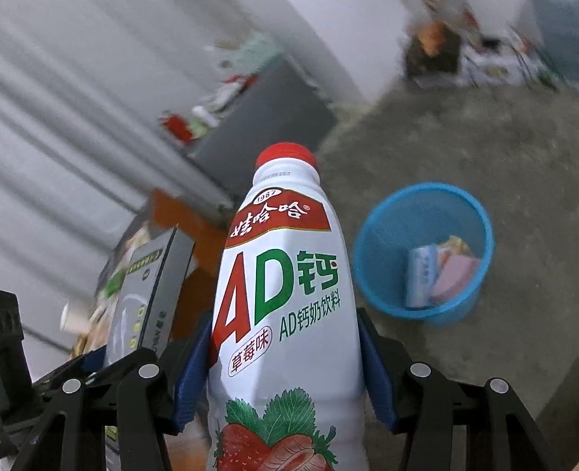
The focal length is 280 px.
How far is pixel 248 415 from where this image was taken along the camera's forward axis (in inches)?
2.72

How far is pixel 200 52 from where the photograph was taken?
1.08 metres

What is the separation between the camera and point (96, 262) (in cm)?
115.2

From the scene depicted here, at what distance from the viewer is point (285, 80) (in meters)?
1.01

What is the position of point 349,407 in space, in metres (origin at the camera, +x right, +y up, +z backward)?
(0.019, -0.054, -0.076)

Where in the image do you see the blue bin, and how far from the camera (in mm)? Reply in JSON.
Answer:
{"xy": [424, 253], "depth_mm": 551}

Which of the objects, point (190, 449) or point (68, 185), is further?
point (68, 185)

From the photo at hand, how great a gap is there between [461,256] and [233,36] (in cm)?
134.3

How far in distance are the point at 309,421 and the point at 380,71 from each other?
1.32 meters

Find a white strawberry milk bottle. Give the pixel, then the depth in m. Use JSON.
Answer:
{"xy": [280, 335], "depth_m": 0.082}

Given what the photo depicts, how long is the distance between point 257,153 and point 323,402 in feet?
3.54

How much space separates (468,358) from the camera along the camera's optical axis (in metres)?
0.44

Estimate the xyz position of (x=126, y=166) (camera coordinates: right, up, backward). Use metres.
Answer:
(-0.700, 0.307, -1.051)

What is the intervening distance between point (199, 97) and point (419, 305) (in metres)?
1.23

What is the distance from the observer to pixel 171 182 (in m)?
1.20

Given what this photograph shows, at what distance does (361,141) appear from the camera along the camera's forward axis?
1038 millimetres

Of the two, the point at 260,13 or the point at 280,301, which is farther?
the point at 260,13

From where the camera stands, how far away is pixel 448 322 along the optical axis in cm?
49.6
